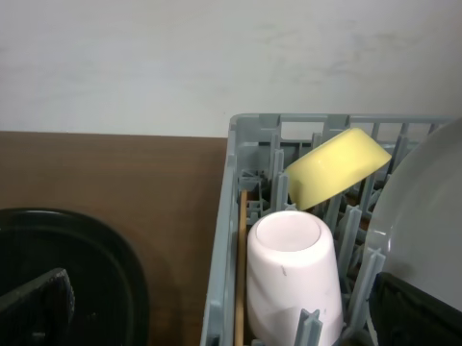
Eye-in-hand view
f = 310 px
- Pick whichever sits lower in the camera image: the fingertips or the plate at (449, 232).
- The fingertips.
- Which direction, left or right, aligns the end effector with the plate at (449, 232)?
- Right.
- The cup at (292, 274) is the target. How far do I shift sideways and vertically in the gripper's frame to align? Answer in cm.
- Right 4.6 cm, down 7.1 cm.
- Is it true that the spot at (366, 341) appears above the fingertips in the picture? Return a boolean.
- False.
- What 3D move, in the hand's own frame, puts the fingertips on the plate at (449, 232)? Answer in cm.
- Right 16.8 cm, down 6.3 cm, forward 11.7 cm.
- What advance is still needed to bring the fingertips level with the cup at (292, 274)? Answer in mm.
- Around 83 mm.
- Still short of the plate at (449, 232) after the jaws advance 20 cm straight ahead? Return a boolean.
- False
